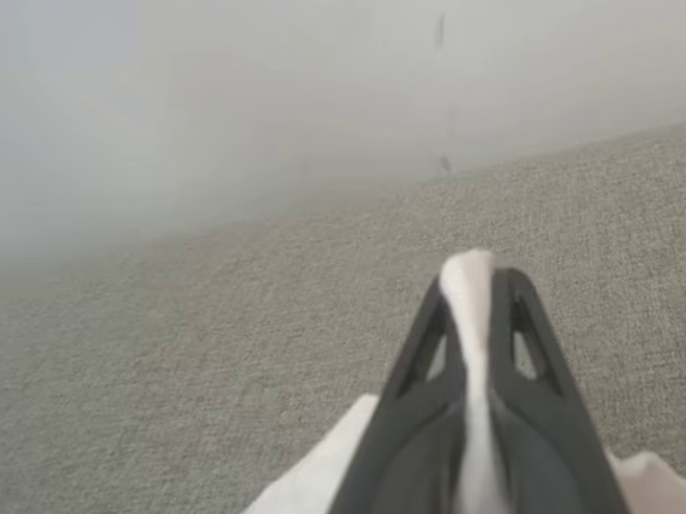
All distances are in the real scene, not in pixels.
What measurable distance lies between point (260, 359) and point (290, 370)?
1.1 centimetres

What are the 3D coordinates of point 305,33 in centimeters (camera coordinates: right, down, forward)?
(-1.8, -11.2, 35.6)

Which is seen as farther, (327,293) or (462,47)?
(462,47)

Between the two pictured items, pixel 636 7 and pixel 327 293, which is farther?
pixel 636 7

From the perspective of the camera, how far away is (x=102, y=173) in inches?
17.17

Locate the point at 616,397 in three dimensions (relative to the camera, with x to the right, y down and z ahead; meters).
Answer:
(0.057, 0.030, 0.143)

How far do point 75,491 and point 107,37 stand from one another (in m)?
0.26

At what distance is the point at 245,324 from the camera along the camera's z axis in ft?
0.67

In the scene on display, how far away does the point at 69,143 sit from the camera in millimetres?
424

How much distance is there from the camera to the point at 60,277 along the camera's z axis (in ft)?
0.85

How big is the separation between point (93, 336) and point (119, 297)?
0.054 ft

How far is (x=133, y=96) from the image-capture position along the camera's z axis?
1.301ft

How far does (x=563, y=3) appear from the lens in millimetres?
322

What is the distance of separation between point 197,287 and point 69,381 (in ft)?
0.14

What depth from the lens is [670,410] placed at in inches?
5.35

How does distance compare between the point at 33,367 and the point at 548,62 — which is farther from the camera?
the point at 548,62

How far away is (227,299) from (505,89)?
210mm

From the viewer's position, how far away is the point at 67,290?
0.25 m

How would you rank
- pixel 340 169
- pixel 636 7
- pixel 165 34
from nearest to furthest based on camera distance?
pixel 636 7
pixel 165 34
pixel 340 169

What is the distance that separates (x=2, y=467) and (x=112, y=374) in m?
0.03

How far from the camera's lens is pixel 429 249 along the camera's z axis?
0.20m

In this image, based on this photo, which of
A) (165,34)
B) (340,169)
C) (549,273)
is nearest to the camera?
(549,273)

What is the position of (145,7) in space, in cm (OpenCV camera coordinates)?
(-9.4, -12.1, 36.1)
